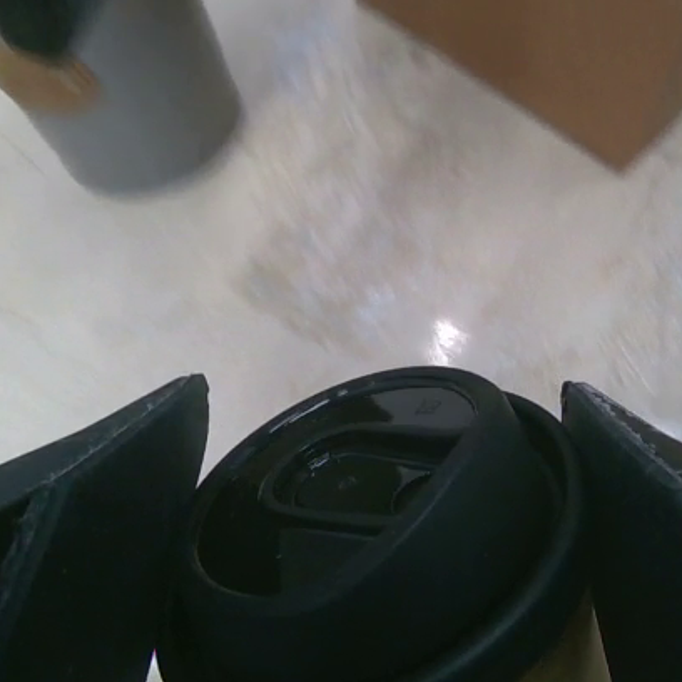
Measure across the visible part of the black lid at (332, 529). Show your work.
True size ≈ 7.0 cm
Edge pixels: (187, 532), (582, 526)
Size in the image = √((582 - 187)² + (532 - 526)²) = 395 px
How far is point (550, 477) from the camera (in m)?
0.124
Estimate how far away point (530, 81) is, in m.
0.348
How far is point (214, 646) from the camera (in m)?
0.094
